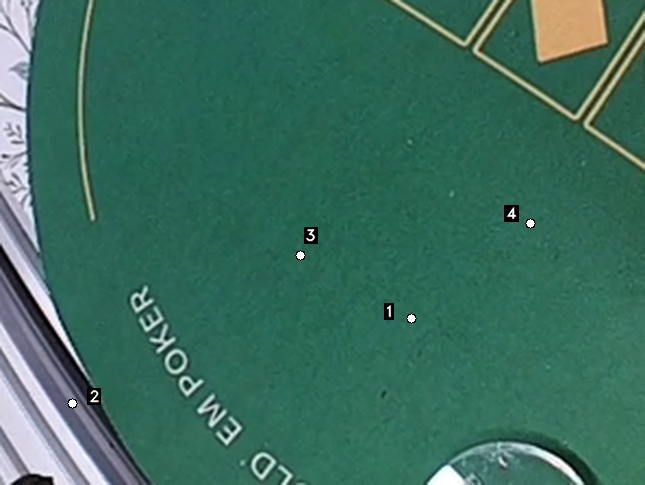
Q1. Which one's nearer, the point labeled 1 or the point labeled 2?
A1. point labeled 1

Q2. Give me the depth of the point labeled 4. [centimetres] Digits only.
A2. 23.1

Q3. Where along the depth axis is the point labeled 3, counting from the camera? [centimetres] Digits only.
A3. 26.4

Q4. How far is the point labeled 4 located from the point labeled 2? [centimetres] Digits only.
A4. 21.0

